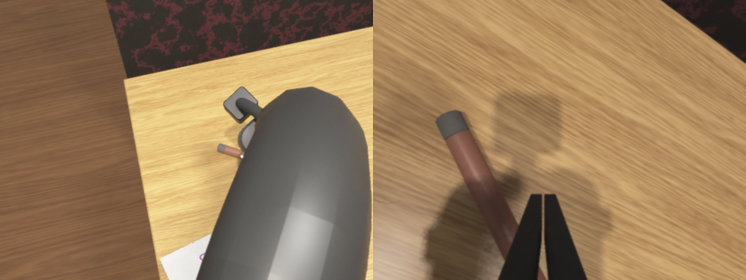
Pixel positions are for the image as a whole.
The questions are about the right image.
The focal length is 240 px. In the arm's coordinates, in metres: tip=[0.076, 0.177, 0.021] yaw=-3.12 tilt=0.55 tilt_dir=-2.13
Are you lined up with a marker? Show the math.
Marker: at (479, 180)
Going straight down, the gripper lands at: (520, 202)
Error right in the image ≈ -0.024 m
Error up in the image ≈ 0.011 m
Image right, in the arm's axes = (cos(yaw), sin(yaw)) = (cos(-3.12), sin(-3.12)) = (-1.000, -0.022)
Image up, in the arm's axes = (-sin(yaw), cos(yaw)) = (0.022, -1.000)
Move = error right × image right + error up × image up = -0.024 × (-1.000, -0.022) + 0.011 × (0.022, -1.000) = (0.024, -0.010) m
Target = tip + move = (0.076, 0.177) + (0.024, -0.010) = (0.100, 0.167) m
Length of the move = √(0.024² + (-0.010)²) = 0.026 m
Lined up (within 0.02 m)? 0.026 ≥ 0.02, so no
